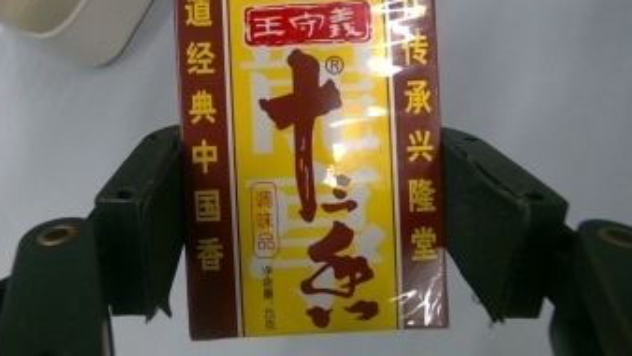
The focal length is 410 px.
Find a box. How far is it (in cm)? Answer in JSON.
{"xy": [305, 25], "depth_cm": 8.2}
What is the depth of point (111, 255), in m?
0.06
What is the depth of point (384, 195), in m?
0.08
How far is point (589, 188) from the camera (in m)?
0.16
